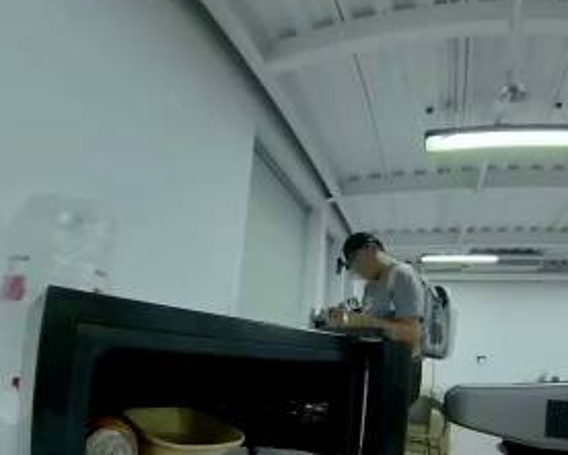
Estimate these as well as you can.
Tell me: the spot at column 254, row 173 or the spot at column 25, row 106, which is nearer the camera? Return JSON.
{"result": "spot at column 25, row 106"}
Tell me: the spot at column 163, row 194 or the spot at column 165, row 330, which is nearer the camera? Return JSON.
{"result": "spot at column 165, row 330"}
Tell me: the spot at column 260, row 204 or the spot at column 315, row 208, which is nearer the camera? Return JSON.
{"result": "spot at column 260, row 204"}
